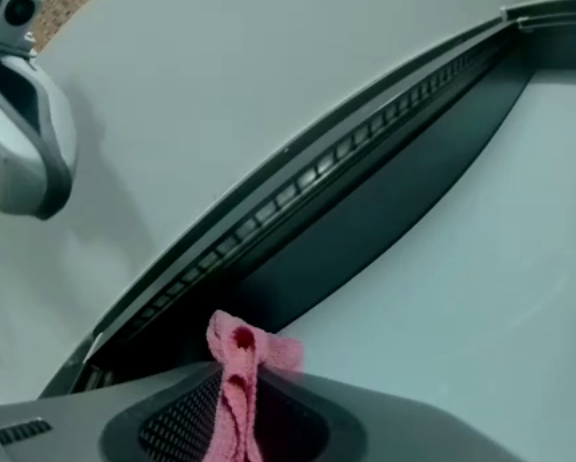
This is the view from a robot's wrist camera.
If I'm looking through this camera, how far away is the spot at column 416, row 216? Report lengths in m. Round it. 0.15 metres.
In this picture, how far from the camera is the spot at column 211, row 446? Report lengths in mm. 63 millimetres.
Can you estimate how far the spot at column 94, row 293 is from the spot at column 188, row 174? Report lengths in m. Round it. 0.18 metres.
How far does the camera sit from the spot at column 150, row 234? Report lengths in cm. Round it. 17 centimetres.
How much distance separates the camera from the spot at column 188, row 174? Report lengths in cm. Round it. 18 centimetres.
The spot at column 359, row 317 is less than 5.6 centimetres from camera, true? No.
